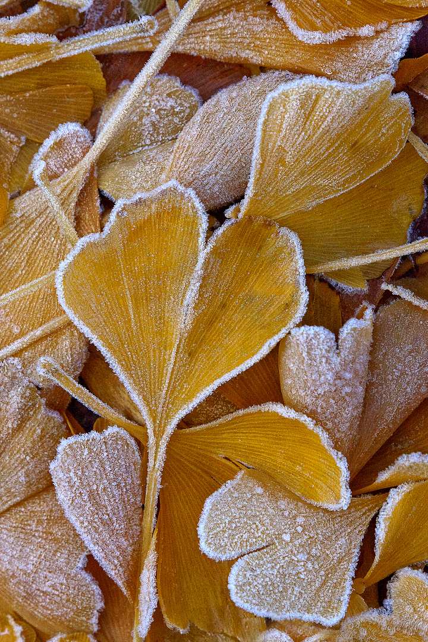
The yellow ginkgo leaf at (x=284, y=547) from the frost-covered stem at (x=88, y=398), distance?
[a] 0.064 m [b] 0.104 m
[a] 0.064 m
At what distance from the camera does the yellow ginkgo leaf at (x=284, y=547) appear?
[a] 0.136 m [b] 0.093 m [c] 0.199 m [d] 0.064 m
[c] 0.199 m
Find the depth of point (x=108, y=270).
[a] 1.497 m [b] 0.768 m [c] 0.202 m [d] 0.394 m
[c] 0.202 m
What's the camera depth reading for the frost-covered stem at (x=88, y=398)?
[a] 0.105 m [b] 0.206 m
[b] 0.206 m
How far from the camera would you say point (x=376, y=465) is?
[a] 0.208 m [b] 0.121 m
[a] 0.208 m
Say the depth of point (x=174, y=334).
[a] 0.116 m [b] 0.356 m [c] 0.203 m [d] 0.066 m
[c] 0.203 m
